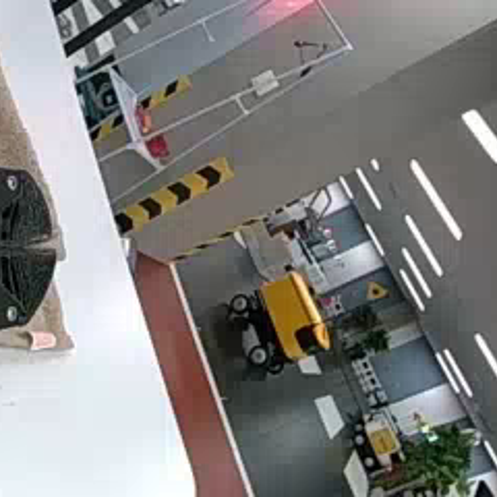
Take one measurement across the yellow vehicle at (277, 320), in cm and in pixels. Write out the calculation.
Actual size ≈ 69.8 cm
Edges: (263, 289), (294, 359)
Size in the image = √((294 - 263)² + (359 - 289)²) = 77 px
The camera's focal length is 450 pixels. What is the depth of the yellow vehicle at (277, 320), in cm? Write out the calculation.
Depth = focal length · actual size / size in the image = 450 · 69.8 / 77 = 407.9 cm
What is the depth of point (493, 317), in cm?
627.2
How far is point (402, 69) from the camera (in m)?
2.150
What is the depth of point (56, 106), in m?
0.686
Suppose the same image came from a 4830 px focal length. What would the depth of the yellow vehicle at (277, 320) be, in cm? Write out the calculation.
Depth = focal length · actual size / size in the image = 4830 · 69.8 / 77 = 4378.4 cm
